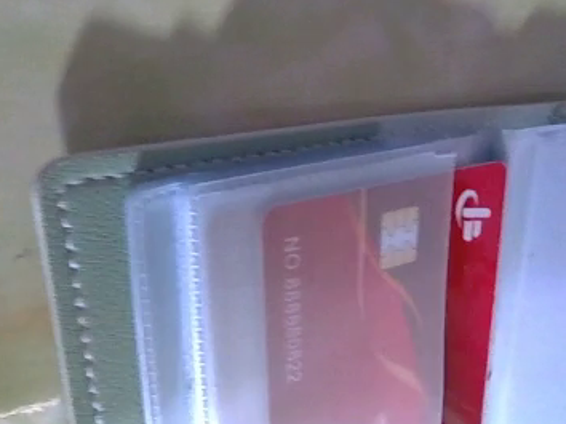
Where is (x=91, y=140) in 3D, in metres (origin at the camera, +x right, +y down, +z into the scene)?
(-0.028, -0.010, 0.093)

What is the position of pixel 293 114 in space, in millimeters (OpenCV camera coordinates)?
(2, -16, 107)

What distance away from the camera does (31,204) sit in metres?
0.092

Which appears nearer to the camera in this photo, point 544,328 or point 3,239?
point 3,239

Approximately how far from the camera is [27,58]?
0.087 m

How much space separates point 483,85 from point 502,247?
0.033m

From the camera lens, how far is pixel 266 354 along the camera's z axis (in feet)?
0.342

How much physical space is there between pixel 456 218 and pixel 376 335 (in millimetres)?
27

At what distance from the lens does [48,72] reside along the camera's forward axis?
0.290 feet

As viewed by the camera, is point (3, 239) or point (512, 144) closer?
point (3, 239)

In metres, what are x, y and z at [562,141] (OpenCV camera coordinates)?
(0.058, -0.015, 0.128)

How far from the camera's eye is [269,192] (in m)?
0.097

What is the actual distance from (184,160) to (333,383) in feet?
0.161

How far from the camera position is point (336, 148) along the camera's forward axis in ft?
0.353

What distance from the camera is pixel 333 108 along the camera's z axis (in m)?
0.110

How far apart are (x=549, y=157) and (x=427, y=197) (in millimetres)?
33

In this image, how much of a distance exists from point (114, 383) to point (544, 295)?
95 millimetres

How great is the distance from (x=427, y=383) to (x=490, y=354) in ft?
0.054

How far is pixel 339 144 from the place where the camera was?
0.109 metres

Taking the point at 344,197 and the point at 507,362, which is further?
the point at 507,362

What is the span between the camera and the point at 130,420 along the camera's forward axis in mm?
100

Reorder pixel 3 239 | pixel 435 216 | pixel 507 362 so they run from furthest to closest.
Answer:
1. pixel 507 362
2. pixel 435 216
3. pixel 3 239

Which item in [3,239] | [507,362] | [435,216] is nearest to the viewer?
[3,239]
